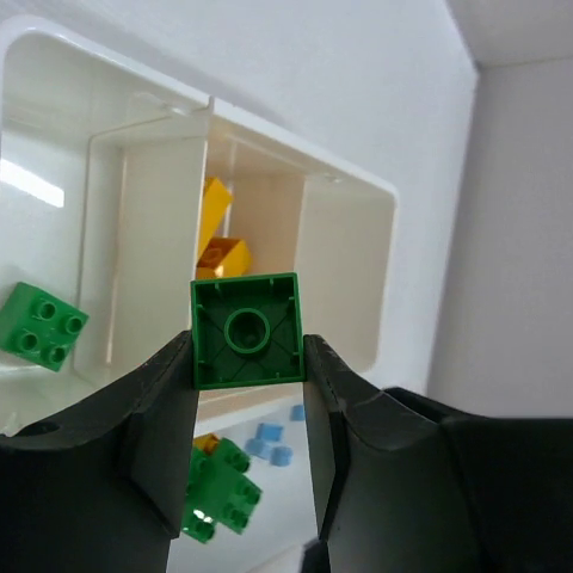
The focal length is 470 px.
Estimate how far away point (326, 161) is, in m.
0.26
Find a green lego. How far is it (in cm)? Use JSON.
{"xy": [37, 327], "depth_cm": 21.4}
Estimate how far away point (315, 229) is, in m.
0.38
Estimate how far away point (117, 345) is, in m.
0.26
